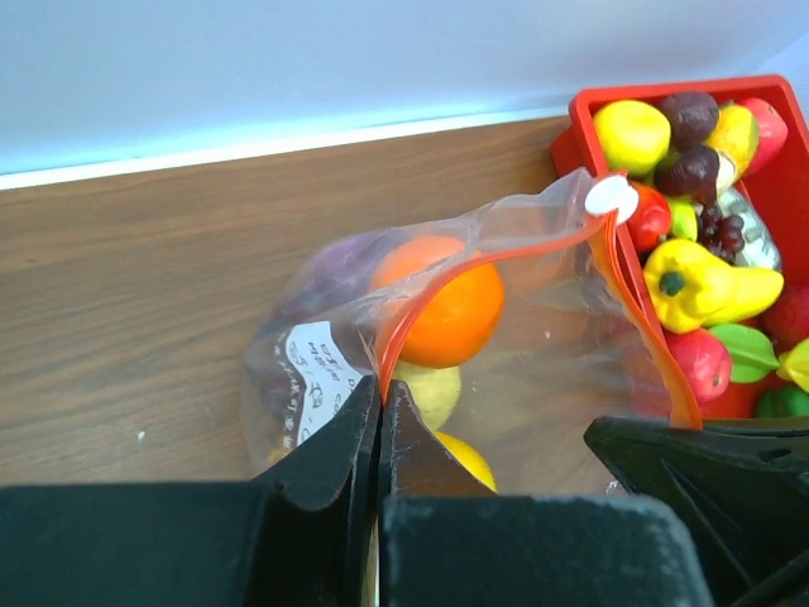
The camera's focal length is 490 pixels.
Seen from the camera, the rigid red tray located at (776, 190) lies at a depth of 55.1 centimetres.
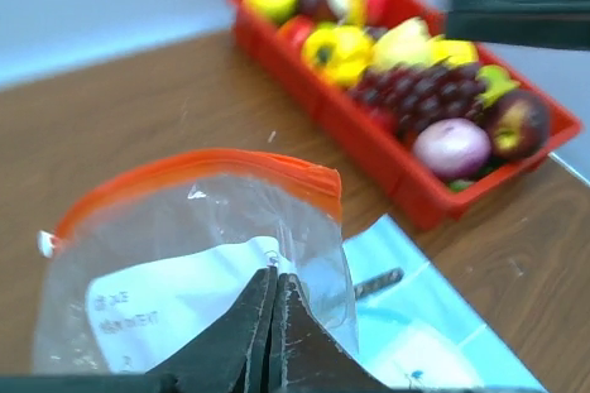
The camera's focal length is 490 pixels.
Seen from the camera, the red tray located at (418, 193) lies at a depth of 53.8 centimetres.
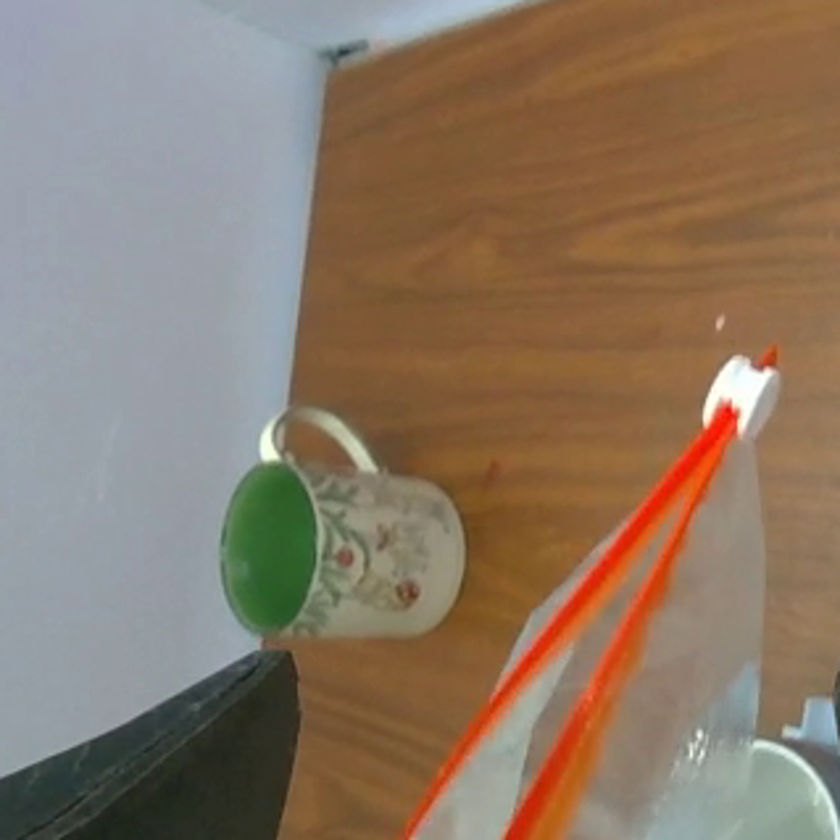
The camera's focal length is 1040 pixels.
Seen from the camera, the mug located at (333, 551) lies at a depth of 56.8 centimetres.
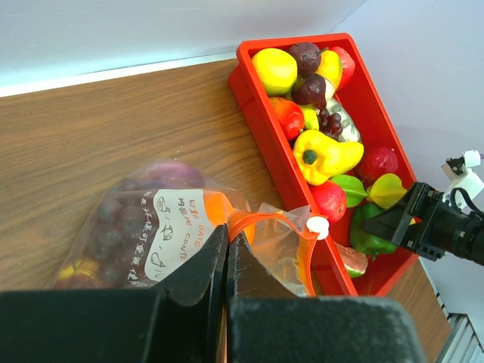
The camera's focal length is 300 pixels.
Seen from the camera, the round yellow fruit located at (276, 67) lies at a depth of 42.7 centimetres.
